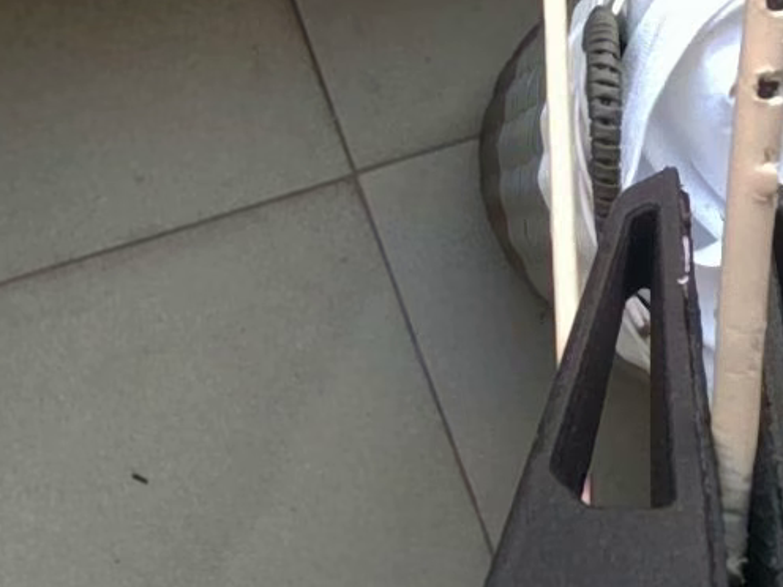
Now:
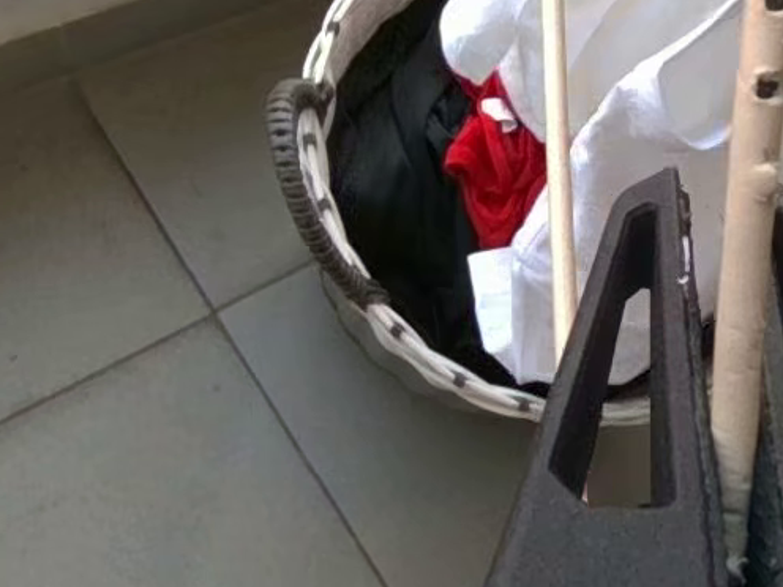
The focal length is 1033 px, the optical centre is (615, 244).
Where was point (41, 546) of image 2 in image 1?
[139, 392]
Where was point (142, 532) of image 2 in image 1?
[244, 398]
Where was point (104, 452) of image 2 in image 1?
[219, 303]
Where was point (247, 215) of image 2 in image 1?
[407, 71]
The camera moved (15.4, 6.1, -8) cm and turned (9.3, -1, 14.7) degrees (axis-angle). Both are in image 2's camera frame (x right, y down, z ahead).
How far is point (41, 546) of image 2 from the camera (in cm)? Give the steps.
In image 1: (139, 392)
Lens distortion: small
Without the rotation = (139, 392) rotated by (-9.3, 1, -14.7) degrees = (216, 686)
Disparity in x = 216 - 41 = 175 px
Pixels from centre = 216 - 615 = -399 px
Depth = (focal length * move right - pixels from centre * move ahead) / disparity = (1033 * 15.4 - (-399) * (-8)) / 175 = (15908.2 - 3192) / 175 = 12716.2 / 175 = 72.7 cm
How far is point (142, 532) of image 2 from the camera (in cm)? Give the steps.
In image 1: (244, 398)
Lens distortion: small
Without the rotation = (244, 398) rotated by (-9.3, 1, -14.7) degrees = (323, 664)
Disparity in x = 323 - 142 = 181 px
Pixels from centre = 323 - 615 = -292 px
Depth = (focal length * move right - pixels from centre * move ahead) / disparity = (1033 * 15.4 - (-292) * (-8)) / 181 = (15908.2 - 2336) / 181 = 13572.2 / 181 = 75.0 cm
